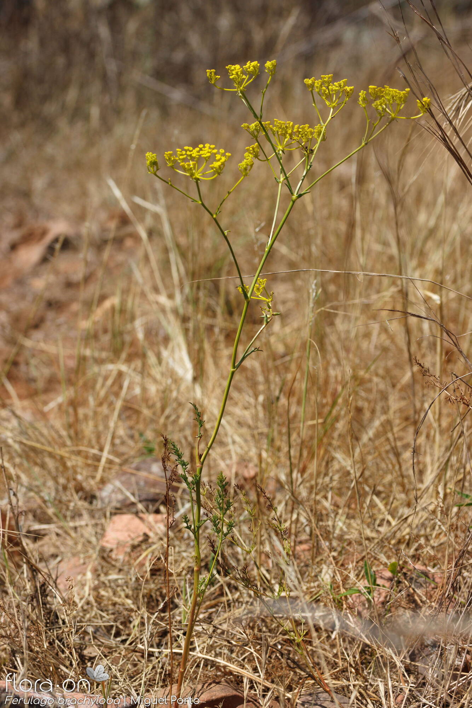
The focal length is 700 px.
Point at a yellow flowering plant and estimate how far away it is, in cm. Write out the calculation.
Pixel: (289, 189)
Edge pixels: (175, 694), (304, 80)
Size in the image = sqrt((304 - 175)^2 + (694 - 80)^2) = 627 px
True size ≈ 61.3 cm
Distance from the camera = focal length * true size / size in the image = 700 * 61.3 / 627 = 68.4 cm
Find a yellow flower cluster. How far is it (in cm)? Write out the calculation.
Pixel: (286, 131)
Edge pixels: (241, 126), (324, 135)
Size in the image = sqrt((324 - 241)^2 + (135 - 126)^2) = 83 px
True size ≈ 8.1 cm
Distance from the camera = focal length * true size / size in the image = 700 * 8.1 / 83 = 68.3 cm
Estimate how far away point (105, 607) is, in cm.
92.5
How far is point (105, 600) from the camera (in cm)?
93.4
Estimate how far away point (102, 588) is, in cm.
94.6
